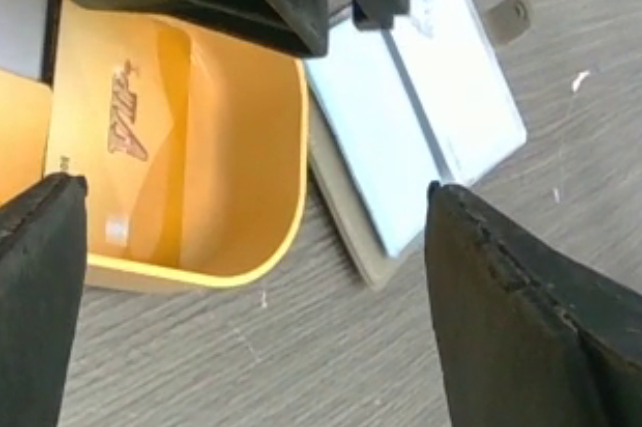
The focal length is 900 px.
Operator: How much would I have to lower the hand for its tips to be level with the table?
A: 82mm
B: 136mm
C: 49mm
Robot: B
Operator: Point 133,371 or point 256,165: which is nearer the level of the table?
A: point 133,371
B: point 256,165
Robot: A
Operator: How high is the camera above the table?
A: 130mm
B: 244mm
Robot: B
